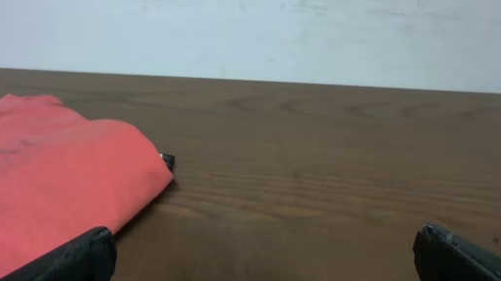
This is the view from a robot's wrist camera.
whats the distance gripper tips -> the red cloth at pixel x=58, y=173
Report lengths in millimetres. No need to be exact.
252 mm
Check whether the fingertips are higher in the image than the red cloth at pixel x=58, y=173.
no
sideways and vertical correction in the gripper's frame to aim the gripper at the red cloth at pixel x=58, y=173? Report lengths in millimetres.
left by 179 mm and down by 82 mm
